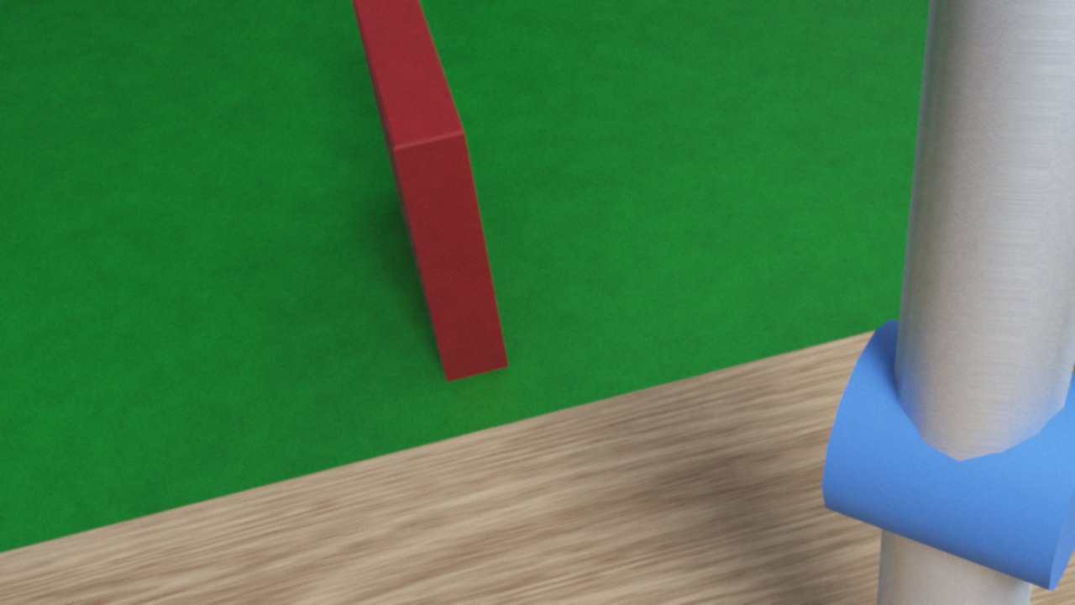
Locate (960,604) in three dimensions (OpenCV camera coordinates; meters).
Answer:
(0.125, 0.089, 0.422)

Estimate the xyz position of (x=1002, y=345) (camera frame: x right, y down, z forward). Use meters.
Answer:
(0.116, 0.011, 0.355)

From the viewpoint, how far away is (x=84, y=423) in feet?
6.749

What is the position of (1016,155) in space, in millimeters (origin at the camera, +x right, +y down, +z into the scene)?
(108, -33, 321)

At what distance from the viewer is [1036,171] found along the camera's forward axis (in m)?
0.322

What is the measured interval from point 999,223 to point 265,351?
1.864 meters

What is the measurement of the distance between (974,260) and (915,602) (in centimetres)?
13.5

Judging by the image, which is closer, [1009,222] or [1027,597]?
[1009,222]

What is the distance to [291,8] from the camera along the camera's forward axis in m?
2.868

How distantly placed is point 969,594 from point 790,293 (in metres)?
1.683

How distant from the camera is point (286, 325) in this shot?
2.161 m

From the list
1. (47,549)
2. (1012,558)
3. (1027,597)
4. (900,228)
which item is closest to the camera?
(1012,558)

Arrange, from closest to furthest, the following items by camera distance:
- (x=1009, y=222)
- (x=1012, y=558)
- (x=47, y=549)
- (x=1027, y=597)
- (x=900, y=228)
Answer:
(x=1009, y=222)
(x=1012, y=558)
(x=1027, y=597)
(x=47, y=549)
(x=900, y=228)

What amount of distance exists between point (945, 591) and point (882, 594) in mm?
33

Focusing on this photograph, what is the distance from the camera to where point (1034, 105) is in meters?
0.312

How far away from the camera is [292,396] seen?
2047 mm

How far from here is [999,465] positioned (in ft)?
1.239

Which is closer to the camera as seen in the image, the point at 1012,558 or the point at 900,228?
the point at 1012,558

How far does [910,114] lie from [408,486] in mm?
1863

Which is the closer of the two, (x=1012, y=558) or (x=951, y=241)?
(x=951, y=241)

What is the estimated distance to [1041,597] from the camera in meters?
0.588

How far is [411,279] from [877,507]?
72.07 inches

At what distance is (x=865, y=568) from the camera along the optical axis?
60.9cm
